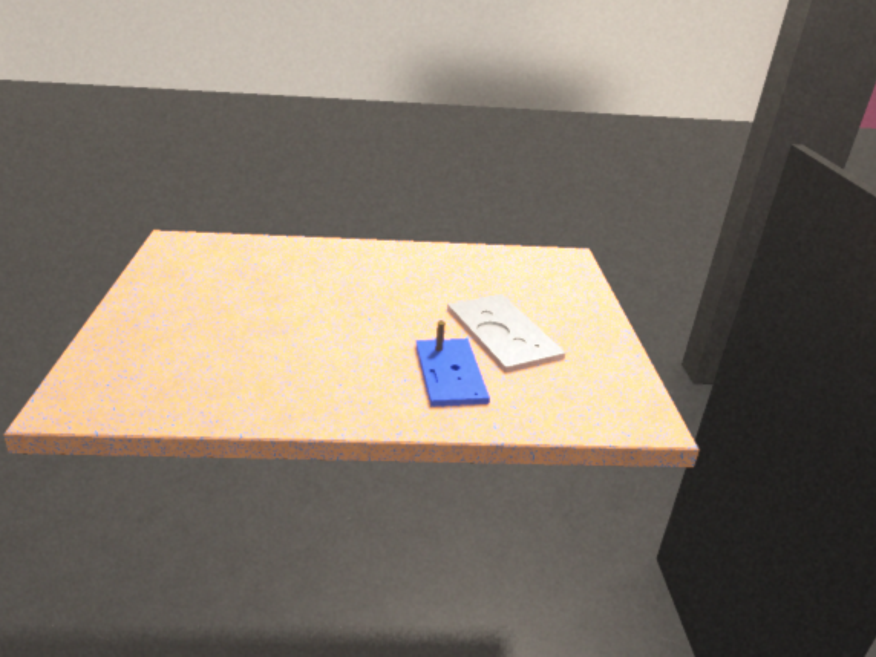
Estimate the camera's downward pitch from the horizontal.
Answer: 32°
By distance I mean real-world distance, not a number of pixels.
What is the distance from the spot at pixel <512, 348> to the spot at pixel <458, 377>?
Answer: 4.1 inches
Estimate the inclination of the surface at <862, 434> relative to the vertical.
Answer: 0°
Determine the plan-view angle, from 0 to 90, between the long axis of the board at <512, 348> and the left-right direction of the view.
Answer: 64°
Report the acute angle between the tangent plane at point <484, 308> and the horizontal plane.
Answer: 2°
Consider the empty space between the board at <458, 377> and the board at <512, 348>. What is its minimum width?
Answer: 0.6 inches
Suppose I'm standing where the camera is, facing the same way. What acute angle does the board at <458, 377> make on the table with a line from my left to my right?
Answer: 80°
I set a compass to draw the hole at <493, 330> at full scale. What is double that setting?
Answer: 1.8 inches
